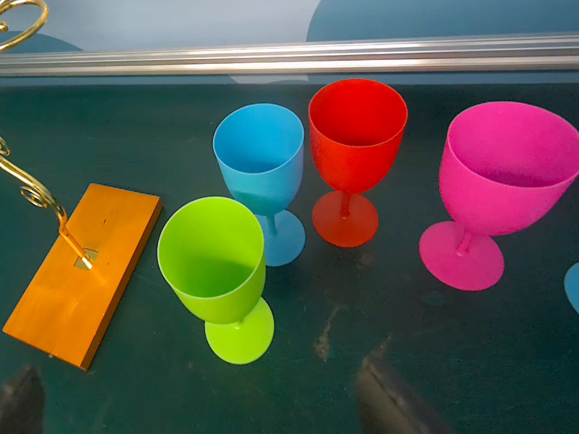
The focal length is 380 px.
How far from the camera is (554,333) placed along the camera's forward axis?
0.432 metres

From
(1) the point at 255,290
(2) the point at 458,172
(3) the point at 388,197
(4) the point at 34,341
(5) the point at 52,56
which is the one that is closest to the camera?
(1) the point at 255,290

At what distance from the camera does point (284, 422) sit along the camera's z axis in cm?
39.1

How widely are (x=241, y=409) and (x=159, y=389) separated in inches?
3.34

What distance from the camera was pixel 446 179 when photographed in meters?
0.359

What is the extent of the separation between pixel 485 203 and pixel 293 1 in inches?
14.46

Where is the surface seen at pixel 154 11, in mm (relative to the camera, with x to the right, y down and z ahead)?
(-213, -308, 552)

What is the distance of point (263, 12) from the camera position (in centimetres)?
55.2

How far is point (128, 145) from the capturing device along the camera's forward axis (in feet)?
1.891

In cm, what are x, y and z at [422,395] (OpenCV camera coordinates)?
(10.8, 14.3, 40.5)

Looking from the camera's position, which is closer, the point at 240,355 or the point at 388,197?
the point at 240,355

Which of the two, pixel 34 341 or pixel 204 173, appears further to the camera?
pixel 204 173

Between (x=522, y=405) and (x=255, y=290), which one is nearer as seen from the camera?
(x=255, y=290)

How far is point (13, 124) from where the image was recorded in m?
0.620

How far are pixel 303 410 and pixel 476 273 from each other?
217 millimetres

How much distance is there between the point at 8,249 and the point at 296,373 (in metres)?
0.419

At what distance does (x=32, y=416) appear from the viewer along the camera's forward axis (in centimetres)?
8.4

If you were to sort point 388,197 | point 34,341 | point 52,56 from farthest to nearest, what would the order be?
point 52,56
point 388,197
point 34,341

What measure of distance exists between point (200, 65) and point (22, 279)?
398mm

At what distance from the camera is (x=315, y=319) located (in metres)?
0.438

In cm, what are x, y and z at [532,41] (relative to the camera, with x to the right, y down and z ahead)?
(28.5, -20.4, 53.4)

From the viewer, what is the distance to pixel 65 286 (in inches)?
17.12

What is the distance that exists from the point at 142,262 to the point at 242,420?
7.97 inches
